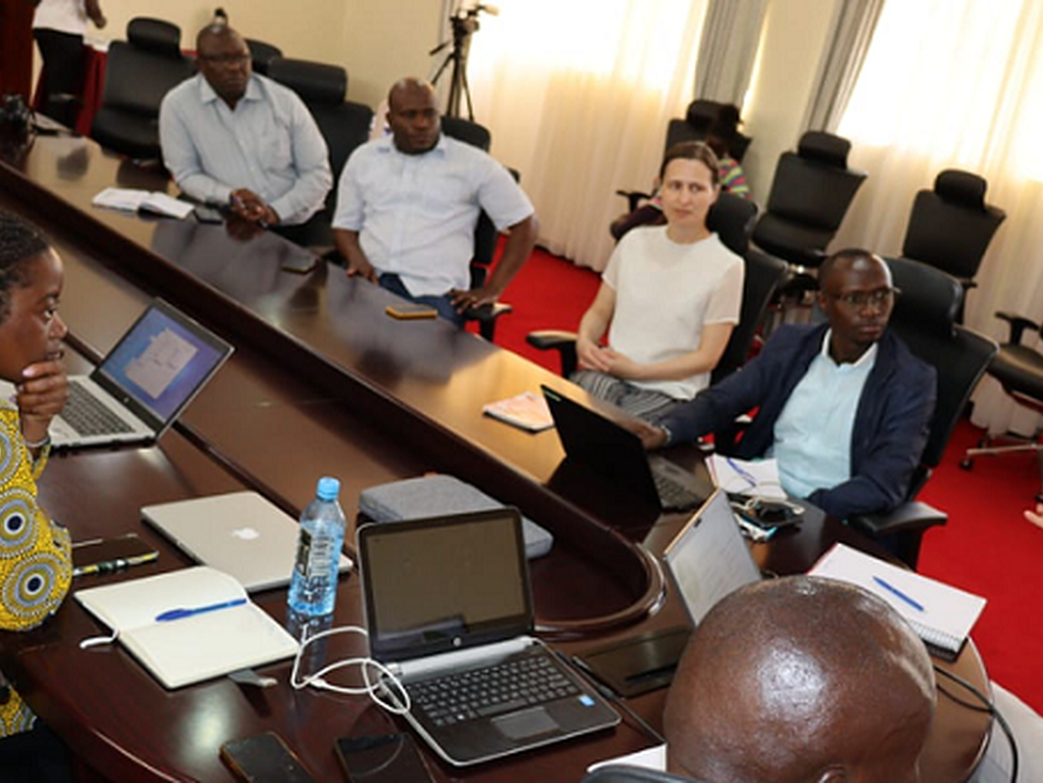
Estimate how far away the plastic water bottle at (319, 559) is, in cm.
194.5
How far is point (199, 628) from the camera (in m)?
1.85
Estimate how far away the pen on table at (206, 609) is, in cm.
188.3
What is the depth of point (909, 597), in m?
2.33
